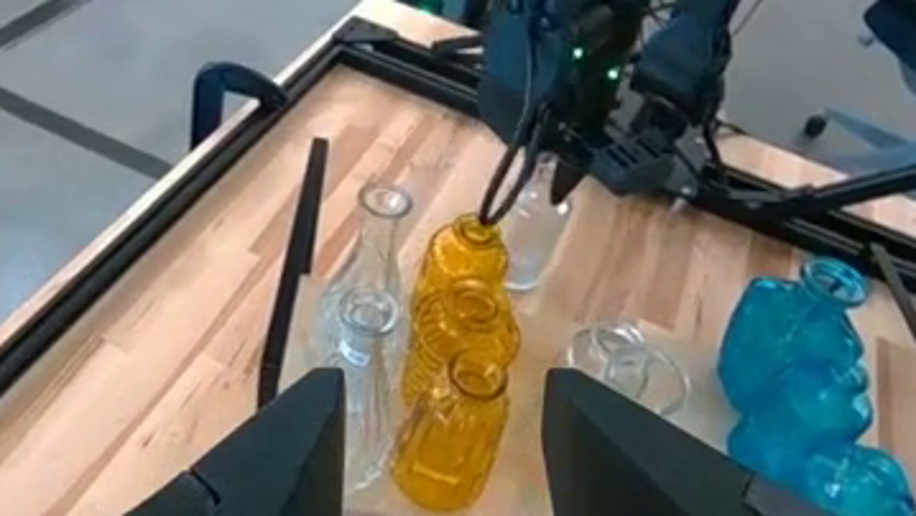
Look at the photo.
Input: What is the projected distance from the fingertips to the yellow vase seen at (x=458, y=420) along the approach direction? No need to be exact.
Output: 13 in
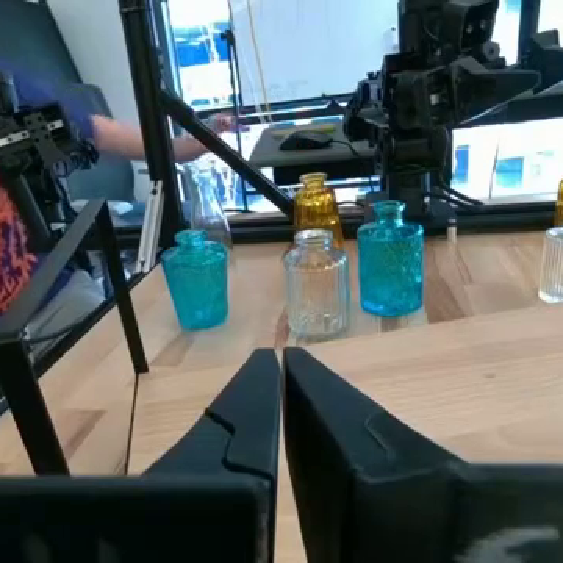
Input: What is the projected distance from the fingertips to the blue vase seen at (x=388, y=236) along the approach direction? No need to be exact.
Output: 15 in
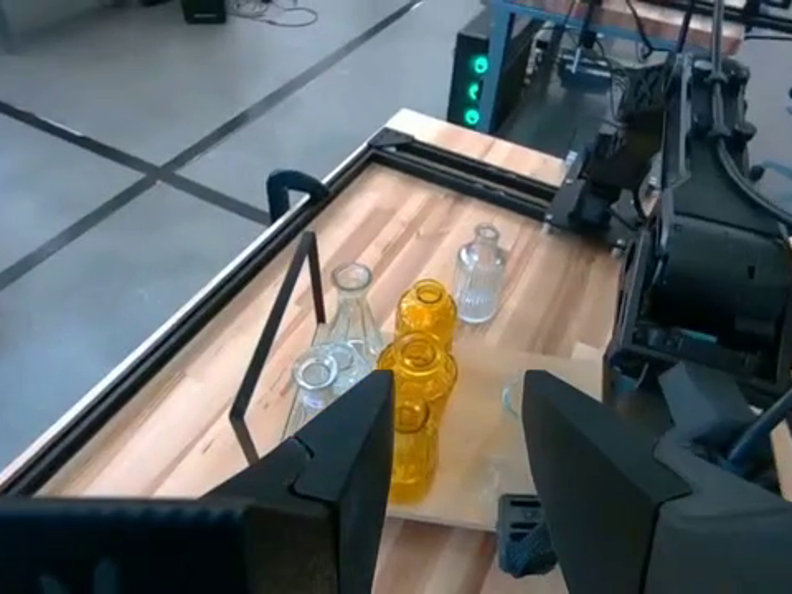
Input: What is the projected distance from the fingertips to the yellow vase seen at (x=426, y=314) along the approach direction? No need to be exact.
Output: 15 in
